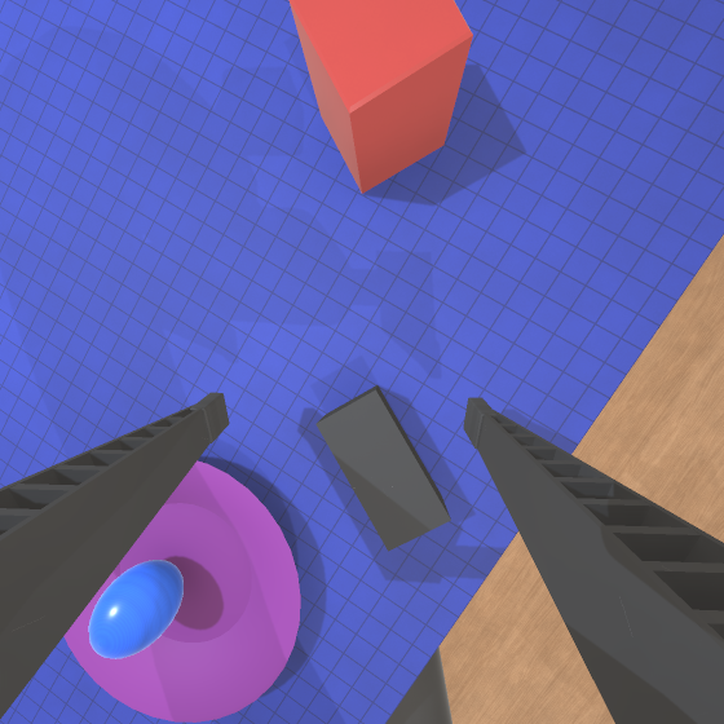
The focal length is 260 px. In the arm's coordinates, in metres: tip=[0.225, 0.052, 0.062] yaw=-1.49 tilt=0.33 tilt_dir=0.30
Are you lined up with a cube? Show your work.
Cube: at (384, 76)
Spot straight below the gripper: (349, 405)
Offset right in the picture ≈ 0.017 m
Offset up in the picture ≈ 0.130 m
Picture right, in the arm's axes = (cos(yaw), sin(yaw)) = (cos(-1.49), sin(-1.49)) = (0.081, -0.997)
Picture up, in the arm's axes = (-sin(yaw), cos(yaw)) = (0.997, 0.081)
Move = offset right · picture right + offset up · picture up = 0.017 · (0.081, -0.997) + 0.130 · (0.997, 0.081) = (0.131, -0.006) m
Target = tip + move = (0.225, 0.052) + (0.131, -0.006) = (0.356, 0.046) m
Distance to move = √(0.131² + (-0.006)²) = 0.131 m
Lined up (within 0.02 m)? 0.131 ≥ 0.02, so no
